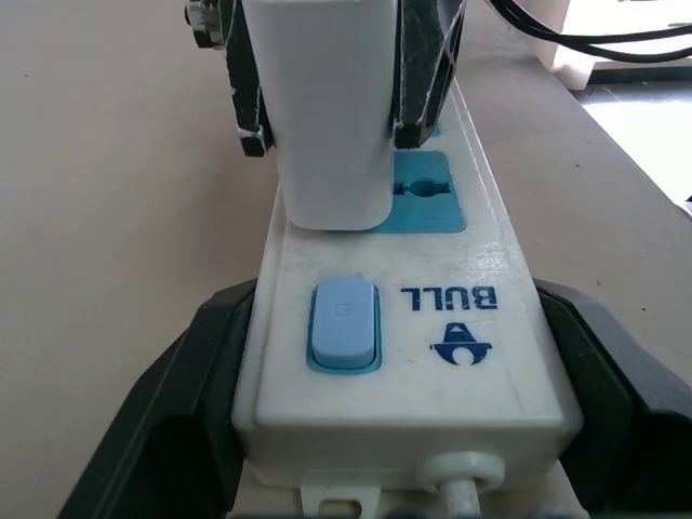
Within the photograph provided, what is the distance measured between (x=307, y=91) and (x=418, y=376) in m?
0.050

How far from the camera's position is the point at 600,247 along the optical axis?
0.434 ft

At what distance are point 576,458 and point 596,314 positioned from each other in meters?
0.025

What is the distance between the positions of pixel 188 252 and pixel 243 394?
75 mm

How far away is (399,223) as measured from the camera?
97 millimetres

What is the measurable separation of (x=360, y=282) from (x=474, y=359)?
0.025 meters

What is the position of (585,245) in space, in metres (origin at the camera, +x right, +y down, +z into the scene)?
(0.075, -0.005, 0.133)

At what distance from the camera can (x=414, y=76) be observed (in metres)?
0.070

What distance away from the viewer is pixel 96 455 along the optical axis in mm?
57

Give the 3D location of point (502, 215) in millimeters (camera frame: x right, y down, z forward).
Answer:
(37, -11, 101)

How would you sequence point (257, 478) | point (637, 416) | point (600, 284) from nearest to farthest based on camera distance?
point (637, 416)
point (257, 478)
point (600, 284)

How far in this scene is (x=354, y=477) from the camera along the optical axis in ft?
0.266

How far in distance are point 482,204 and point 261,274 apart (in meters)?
0.055

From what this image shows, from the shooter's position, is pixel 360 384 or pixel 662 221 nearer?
pixel 360 384

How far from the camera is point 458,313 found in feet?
0.263

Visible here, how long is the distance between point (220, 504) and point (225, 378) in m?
0.021

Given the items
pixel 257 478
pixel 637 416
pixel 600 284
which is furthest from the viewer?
pixel 600 284

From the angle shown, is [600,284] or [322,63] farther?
[600,284]

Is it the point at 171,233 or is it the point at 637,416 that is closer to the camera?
the point at 637,416

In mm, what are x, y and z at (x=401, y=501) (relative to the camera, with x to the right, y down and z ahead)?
(11, 50, 87)

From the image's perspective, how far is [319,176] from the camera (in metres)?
0.078

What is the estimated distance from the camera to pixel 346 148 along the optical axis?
7.3 cm

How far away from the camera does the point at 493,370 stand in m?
0.072
